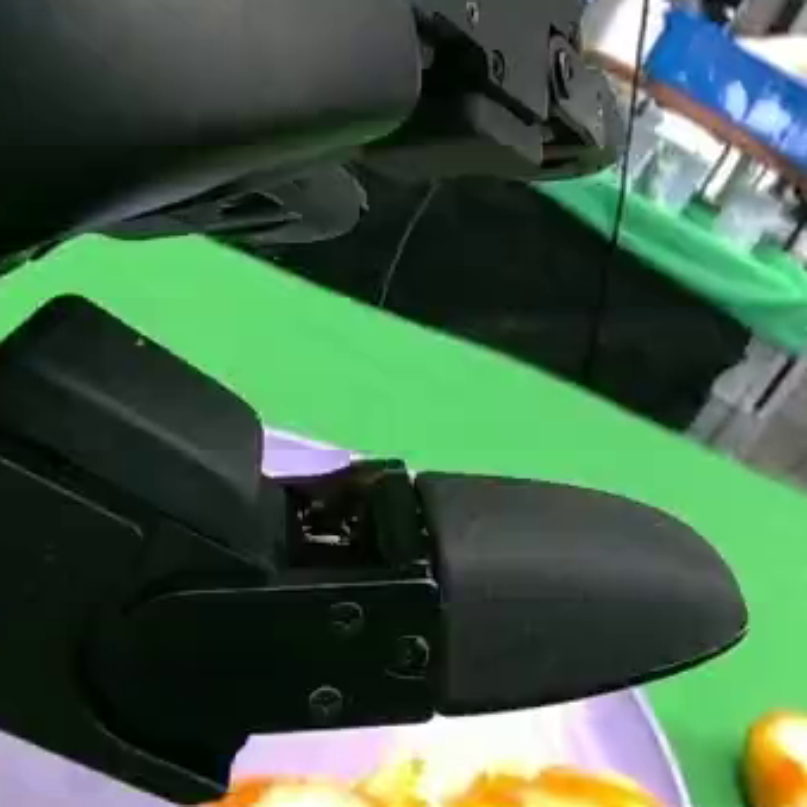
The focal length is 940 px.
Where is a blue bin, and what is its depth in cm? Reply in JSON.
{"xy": [693, 58], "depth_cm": 95.9}
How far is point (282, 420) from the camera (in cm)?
38.5
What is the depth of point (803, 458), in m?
2.858
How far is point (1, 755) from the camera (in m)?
0.176
